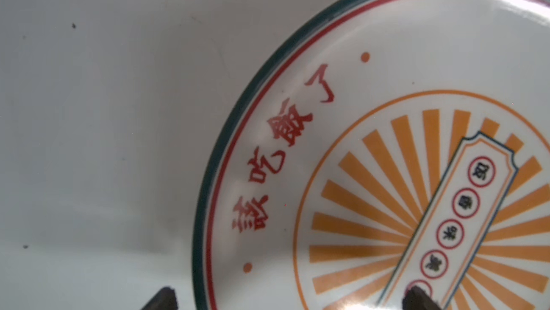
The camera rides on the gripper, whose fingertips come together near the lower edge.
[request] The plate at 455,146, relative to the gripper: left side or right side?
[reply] Right.
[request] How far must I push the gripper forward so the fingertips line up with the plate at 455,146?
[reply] 0.034 m.
